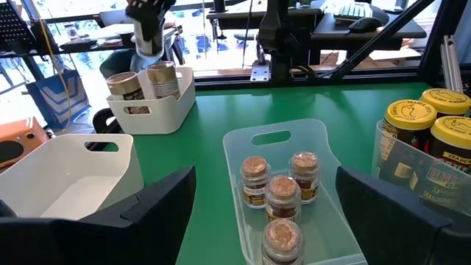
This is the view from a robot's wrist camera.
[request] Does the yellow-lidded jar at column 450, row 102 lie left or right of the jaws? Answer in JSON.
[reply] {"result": "right"}
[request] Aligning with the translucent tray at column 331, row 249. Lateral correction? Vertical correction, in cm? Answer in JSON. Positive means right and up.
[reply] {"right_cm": 9.4, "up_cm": -15.3}
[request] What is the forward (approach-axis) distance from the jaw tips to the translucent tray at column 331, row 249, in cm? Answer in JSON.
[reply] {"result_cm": 10.8}
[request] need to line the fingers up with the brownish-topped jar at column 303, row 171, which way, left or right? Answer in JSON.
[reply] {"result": "right"}
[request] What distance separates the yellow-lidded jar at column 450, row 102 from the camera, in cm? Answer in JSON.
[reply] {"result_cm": 27.9}
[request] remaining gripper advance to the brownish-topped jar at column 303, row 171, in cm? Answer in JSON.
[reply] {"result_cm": 15.7}
